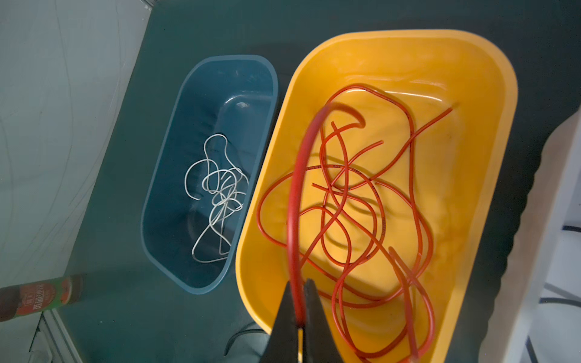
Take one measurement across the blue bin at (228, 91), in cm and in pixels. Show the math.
Real size ≈ 24.5 cm
Edges: (175, 281), (240, 55)
Size in the image = sqrt((240 - 175)^2 + (281 - 55)^2) = 235 px
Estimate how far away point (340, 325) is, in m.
0.184
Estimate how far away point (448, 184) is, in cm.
17.6
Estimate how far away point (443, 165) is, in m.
0.182
